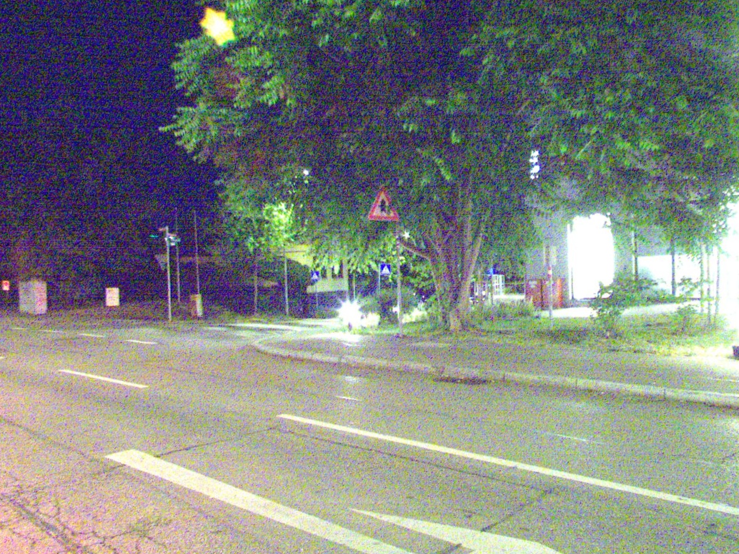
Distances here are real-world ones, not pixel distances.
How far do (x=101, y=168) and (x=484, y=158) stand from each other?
25.3 meters

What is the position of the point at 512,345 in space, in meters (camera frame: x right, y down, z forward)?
(2.66, 1.23, 10.65)

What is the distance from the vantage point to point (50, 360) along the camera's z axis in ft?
40.8

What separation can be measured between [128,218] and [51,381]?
77.2 ft

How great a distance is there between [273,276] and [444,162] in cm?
3098

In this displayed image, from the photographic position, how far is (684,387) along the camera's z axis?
669 cm

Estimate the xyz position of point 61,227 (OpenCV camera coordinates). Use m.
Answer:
(-15.86, -2.45, 31.54)

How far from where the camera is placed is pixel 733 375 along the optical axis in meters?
7.21

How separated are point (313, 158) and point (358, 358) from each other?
4.50m

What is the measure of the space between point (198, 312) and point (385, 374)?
26817mm

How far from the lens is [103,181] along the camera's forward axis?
106 ft

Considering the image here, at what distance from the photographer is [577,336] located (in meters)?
11.8

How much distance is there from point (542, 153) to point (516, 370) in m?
5.44

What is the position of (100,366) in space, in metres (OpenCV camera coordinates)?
(-4.89, 1.60, 11.07)

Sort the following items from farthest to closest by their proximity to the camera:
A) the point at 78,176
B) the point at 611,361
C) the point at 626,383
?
1. the point at 78,176
2. the point at 611,361
3. the point at 626,383

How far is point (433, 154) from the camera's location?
9420mm

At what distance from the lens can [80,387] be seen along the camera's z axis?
8.76 m

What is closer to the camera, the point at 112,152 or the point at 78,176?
the point at 112,152

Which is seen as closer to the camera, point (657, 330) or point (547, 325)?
point (657, 330)

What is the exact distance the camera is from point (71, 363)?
11.8m

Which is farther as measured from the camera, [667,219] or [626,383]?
[667,219]

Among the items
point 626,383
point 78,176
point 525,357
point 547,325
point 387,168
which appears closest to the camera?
point 626,383

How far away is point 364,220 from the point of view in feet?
46.4
